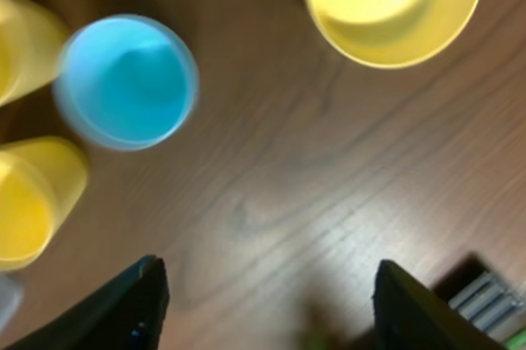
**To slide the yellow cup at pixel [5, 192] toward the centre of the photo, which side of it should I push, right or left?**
left

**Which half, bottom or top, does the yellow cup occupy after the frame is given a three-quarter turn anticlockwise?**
top

